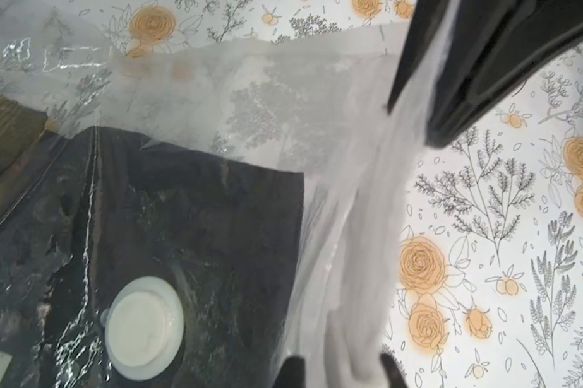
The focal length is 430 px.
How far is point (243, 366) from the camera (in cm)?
24.8
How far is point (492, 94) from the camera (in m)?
0.097
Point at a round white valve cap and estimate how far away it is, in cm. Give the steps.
Location: (142, 322)
Edges: (105, 332), (183, 323)
Size in the image = √((183 - 105)² + (332 - 323)²) = 79 px
Physical size ≈ 4.5 cm
Distance from the camera = focal length · physical size / size in the image = 430 · 4.5 / 79 = 24.5 cm
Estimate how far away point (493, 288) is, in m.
0.320
